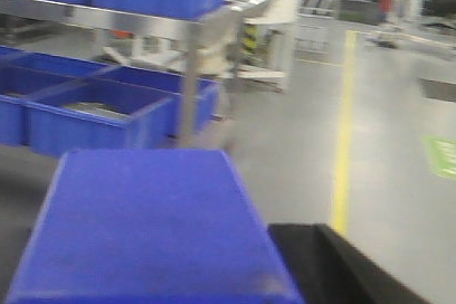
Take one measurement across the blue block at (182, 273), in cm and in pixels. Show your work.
True size: about 4.1 cm
Endpoints: (15, 273), (290, 273)
Apparent size = 290 - 15 = 275 px
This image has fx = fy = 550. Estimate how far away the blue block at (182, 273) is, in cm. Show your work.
Depth = focal length * true size / apparent size = 550 * 4.1 / 275 = 8.2 cm
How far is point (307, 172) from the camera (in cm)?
296.9
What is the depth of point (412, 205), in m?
2.685
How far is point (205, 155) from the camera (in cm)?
12.5
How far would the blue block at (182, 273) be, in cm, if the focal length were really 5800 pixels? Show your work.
Depth = focal length * true size / apparent size = 5800 * 4.1 / 275 = 86.5 cm
